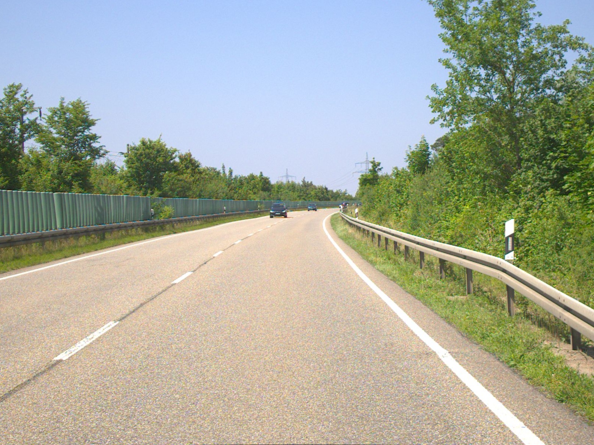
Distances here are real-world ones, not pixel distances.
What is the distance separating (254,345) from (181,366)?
6.16 ft

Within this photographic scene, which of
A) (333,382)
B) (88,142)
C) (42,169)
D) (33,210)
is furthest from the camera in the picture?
(88,142)

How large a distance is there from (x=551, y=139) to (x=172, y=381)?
20.7 meters

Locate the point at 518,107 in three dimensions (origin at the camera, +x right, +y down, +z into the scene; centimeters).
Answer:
(607, -313, 3487)

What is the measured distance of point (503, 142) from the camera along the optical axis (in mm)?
36469

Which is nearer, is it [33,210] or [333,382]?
[333,382]

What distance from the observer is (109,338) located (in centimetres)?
1453

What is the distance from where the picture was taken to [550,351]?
12453 mm

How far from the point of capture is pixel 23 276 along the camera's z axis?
1054 inches

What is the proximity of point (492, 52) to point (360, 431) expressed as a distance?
26488 millimetres

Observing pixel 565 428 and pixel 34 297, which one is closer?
pixel 565 428

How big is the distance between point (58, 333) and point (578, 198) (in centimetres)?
1543

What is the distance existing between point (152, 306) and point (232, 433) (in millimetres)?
10614

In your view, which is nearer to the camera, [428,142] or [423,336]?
[423,336]

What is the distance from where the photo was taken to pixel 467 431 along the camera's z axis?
28.5ft

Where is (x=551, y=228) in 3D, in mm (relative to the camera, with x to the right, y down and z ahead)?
(5576, 139, 27842)

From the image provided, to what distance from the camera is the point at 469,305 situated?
18680mm

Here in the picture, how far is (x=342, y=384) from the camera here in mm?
10867

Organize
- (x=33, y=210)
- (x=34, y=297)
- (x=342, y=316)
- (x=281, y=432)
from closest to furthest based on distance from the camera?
(x=281, y=432)
(x=342, y=316)
(x=34, y=297)
(x=33, y=210)

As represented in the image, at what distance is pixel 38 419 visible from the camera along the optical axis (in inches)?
353

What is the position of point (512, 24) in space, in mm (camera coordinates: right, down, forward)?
(5917, -5402, 34847)

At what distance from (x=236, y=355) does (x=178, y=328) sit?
9.16 ft

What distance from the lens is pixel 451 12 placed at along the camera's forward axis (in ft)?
116
